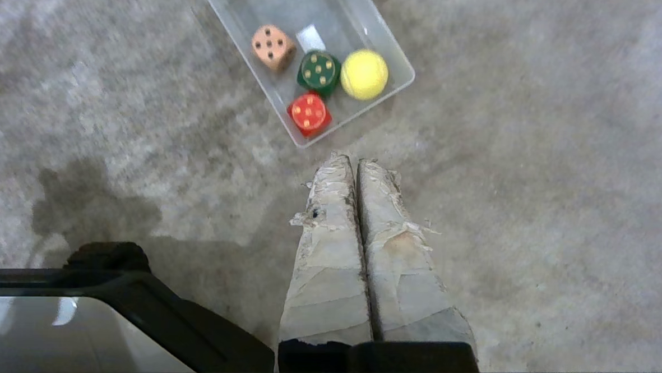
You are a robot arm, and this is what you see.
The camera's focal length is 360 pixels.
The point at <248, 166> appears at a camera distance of 55 cm.
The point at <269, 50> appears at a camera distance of 49 cm.
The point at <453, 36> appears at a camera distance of 54 cm.
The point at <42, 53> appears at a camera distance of 55 cm.
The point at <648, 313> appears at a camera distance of 58 cm.
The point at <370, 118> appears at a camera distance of 54 cm.
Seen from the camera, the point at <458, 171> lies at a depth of 55 cm.
